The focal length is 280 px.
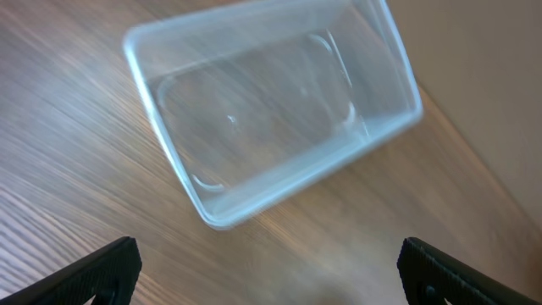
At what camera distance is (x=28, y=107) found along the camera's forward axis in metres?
0.270

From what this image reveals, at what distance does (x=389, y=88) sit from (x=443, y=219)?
0.262 metres

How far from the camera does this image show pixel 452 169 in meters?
0.531

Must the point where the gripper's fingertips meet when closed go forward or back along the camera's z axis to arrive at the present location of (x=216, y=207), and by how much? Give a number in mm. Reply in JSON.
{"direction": "forward", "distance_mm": 243}

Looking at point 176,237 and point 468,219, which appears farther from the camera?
point 468,219

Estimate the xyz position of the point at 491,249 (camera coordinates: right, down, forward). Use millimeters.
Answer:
(455, 198, 561)

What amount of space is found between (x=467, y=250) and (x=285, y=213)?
0.406 metres

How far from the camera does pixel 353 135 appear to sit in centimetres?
43.6

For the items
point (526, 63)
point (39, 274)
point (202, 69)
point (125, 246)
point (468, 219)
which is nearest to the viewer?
point (125, 246)

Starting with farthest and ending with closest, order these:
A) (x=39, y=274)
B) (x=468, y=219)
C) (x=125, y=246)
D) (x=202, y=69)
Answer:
(x=468, y=219) > (x=202, y=69) > (x=39, y=274) > (x=125, y=246)

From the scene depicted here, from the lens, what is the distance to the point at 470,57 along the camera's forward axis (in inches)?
16.72

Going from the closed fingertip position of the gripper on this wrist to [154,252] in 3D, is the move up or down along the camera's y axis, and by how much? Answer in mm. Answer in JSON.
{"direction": "down", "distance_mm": 76}

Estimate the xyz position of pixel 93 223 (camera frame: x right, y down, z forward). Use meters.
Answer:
(-0.185, 0.073, 0.284)

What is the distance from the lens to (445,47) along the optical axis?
1.431ft

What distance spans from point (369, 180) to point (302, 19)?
0.273 metres

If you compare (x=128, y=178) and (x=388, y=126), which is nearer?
(x=128, y=178)

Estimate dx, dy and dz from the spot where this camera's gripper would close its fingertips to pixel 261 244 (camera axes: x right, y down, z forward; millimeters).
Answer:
(-12, 85, 262)

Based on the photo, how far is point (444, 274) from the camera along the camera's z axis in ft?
0.235

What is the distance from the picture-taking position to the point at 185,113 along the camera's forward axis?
33.3cm

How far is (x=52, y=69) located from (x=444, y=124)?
617 millimetres

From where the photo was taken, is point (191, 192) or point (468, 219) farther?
point (468, 219)

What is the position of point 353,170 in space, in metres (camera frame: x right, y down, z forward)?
(0.129, 0.027, 0.430)

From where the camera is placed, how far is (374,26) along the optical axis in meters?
0.477

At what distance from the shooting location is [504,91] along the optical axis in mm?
439

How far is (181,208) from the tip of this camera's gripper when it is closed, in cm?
25.1

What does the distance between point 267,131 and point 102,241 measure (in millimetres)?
229

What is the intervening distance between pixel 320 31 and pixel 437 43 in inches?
7.52
